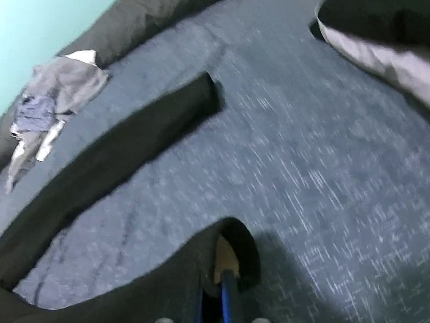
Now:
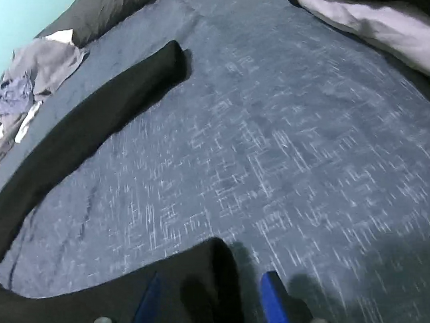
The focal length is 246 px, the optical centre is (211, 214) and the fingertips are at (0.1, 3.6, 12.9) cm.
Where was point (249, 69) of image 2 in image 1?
[282, 107]
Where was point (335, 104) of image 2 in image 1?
[364, 146]
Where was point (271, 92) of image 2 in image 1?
[306, 132]
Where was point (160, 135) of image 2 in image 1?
[199, 168]
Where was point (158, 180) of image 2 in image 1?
[201, 212]
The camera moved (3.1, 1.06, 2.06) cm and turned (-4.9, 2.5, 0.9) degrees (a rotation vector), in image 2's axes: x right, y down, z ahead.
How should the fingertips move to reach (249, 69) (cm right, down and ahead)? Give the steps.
In image 1: (282, 107)
Lens distortion: too large to triangulate
Depth: about 24.8 cm
Right of the camera: about 4.4 cm
Down from the camera: about -16.9 cm
From the fingertips = (right, down, depth) - fingertips = (4.4, -16.9, 24.8) - (0.1, 3.6, 12.9) = (4.3, -20.5, 11.9) cm
Between the fingers? no
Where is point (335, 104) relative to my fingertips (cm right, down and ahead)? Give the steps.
In image 1: (364, 146)
Lens distortion: too large to triangulate
Depth: about 17.7 cm
Right of the camera: about 10.7 cm
Down from the camera: about -9.5 cm
From the fingertips = (right, down, depth) - fingertips = (10.7, -9.5, 17.7) - (0.1, 3.6, 12.9) = (10.6, -13.1, 4.8) cm
Between the fingers? no
